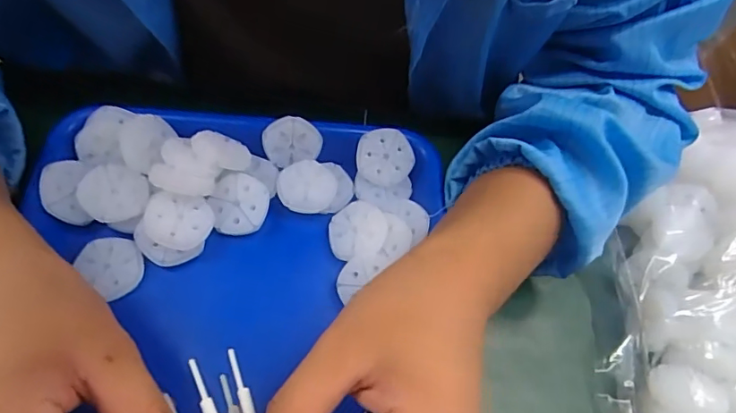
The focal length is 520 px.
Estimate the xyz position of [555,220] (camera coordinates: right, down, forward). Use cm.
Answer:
(10.2, 0.8, 28.1)

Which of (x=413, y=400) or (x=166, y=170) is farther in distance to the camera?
(x=166, y=170)

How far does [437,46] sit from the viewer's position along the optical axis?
302mm

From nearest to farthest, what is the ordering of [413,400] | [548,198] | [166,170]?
[413,400], [548,198], [166,170]

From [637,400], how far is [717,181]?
159mm

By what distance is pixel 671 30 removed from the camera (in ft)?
0.968

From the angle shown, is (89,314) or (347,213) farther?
(347,213)

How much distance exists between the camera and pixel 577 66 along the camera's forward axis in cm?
32.3

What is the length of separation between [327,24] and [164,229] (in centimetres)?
17.8

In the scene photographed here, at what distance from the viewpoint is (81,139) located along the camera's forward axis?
321mm

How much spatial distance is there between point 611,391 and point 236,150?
0.269m

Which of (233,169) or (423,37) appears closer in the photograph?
(423,37)

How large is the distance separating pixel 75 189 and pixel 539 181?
26.6cm

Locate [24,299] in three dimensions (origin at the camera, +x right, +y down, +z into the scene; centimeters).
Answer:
(-13.7, 3.7, 20.7)

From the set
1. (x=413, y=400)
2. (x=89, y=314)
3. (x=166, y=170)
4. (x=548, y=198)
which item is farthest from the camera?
(x=166, y=170)

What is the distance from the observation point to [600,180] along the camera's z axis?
0.289 meters

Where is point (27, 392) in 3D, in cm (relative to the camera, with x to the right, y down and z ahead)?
(-11.6, 6.3, 17.6)

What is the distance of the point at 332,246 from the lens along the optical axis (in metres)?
0.326

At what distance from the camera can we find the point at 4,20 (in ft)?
1.022

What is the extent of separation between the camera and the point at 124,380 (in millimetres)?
206

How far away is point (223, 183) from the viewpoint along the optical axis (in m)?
0.324

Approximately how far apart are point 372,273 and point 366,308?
8.1cm

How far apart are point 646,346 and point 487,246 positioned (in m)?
0.130
